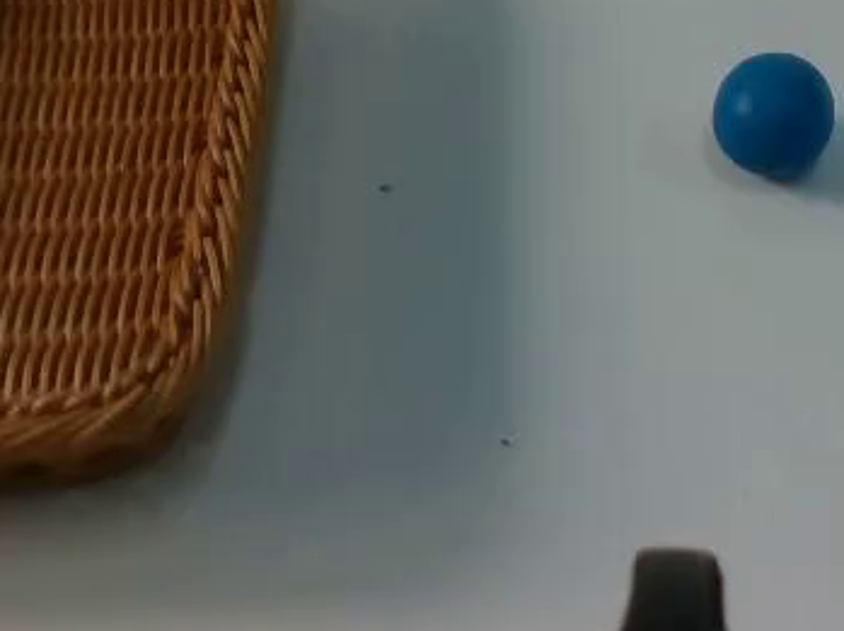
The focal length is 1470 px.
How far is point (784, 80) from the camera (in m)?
0.507
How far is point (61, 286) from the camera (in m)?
0.501
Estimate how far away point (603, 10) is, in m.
0.600
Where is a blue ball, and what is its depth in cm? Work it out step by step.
Pixel: (772, 119)
Opposite edges: (773, 54), (773, 177)
Span in pixels = 177 - 54 = 123 px
Physical span ≈ 4.3 cm
Depth = focal length * physical span / span in pixels = 1470 * 4.3 / 123 = 51.4 cm
